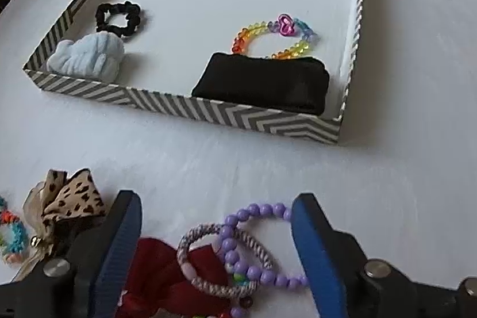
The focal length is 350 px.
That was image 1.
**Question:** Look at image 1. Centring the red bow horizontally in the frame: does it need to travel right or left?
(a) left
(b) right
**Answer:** (b)

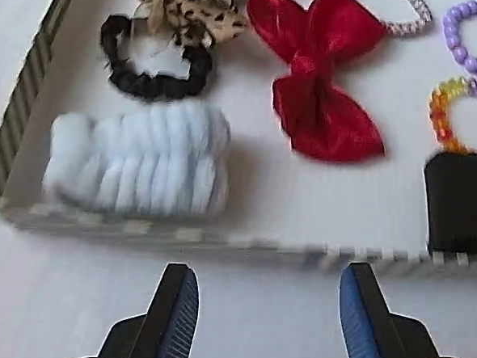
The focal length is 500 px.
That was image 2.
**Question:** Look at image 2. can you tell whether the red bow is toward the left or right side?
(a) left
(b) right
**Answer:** (b)

